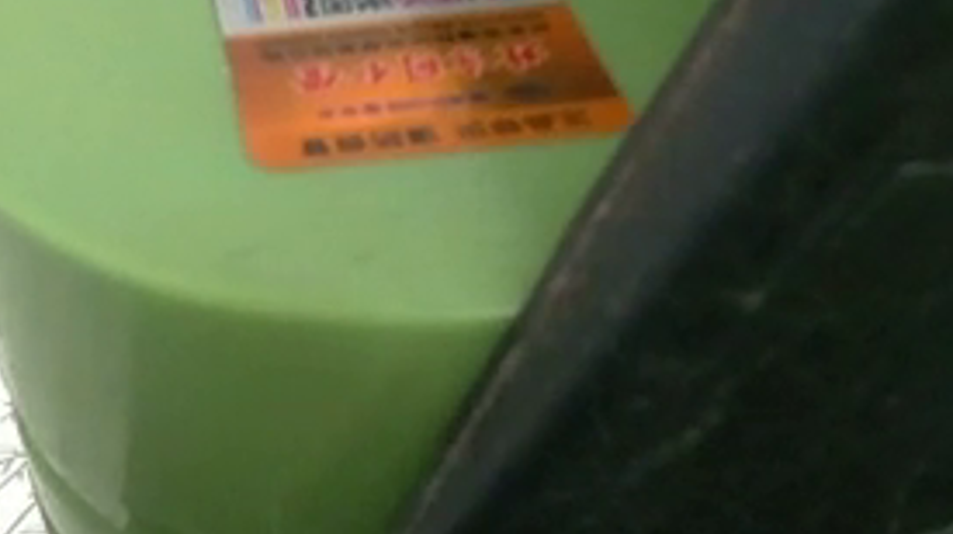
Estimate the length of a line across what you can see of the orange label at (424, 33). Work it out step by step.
Physical span: about 1.8 cm
Edge pixels: (231, 56), (572, 17)
Apparent span = sqrt((572 - 231)^2 + (56 - 17)^2) = 343 px
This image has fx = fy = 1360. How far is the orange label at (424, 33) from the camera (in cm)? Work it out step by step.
Distance from the camera = focal length * physical span / apparent span = 1360 * 1.8 / 343 = 7.1 cm
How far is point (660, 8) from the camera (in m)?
0.07
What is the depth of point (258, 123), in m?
0.06
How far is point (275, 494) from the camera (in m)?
0.06
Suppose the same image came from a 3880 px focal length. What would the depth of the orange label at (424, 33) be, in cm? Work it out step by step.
Distance from the camera = focal length * physical span / apparent span = 3880 * 1.8 / 343 = 20.4 cm
